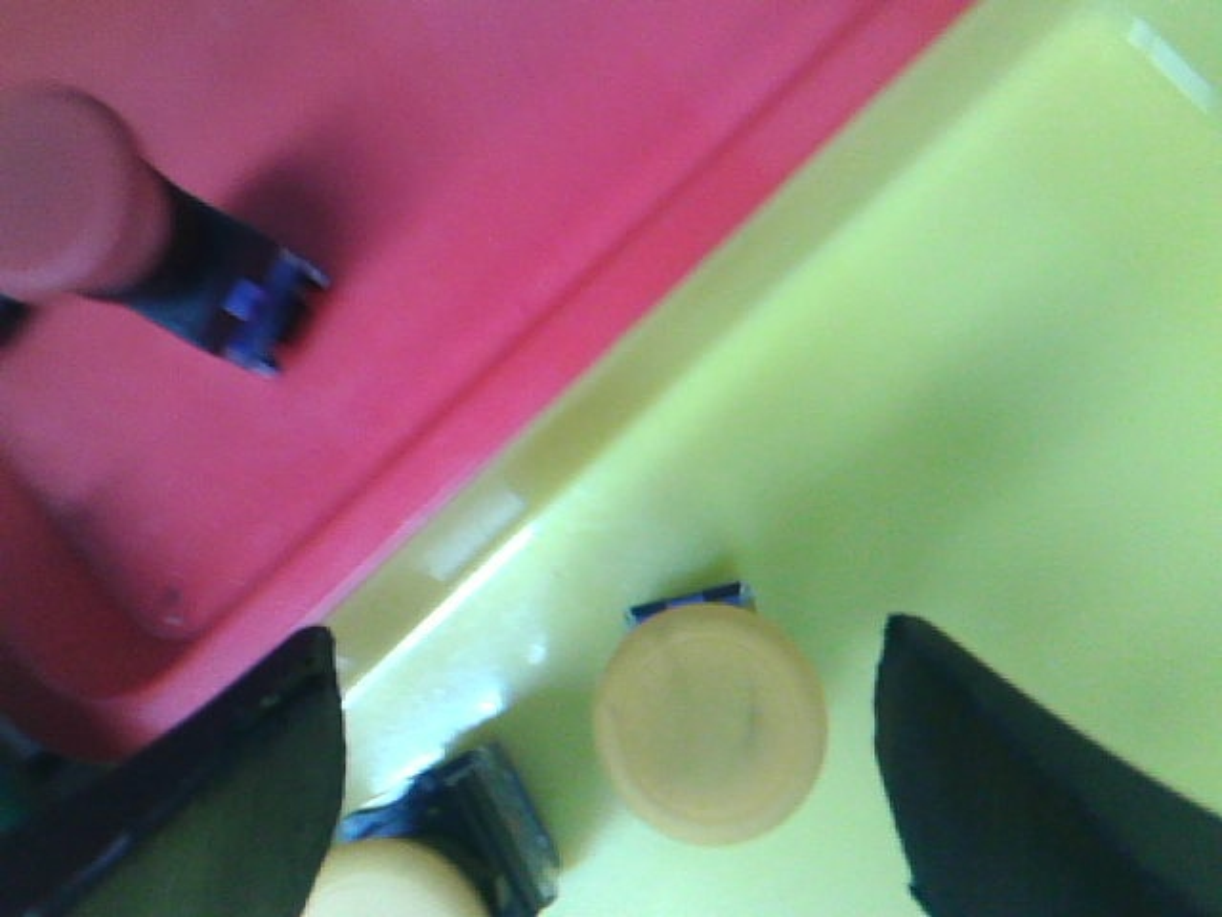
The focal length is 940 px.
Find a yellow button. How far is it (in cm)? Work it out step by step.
Position in the image: (711, 717)
Edges: (710, 604), (710, 843)
Size in pixels = 843 − 604 = 239 px
Actual size ≈ 3.7 cm
Distance from the camera = focal length × actual size / size in pixels = 940 × 3.7 / 239 = 14.6 cm
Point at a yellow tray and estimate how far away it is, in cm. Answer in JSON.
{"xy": [930, 400], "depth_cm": 22.9}
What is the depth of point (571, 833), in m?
0.225
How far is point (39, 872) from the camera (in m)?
0.066
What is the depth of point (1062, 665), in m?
0.218
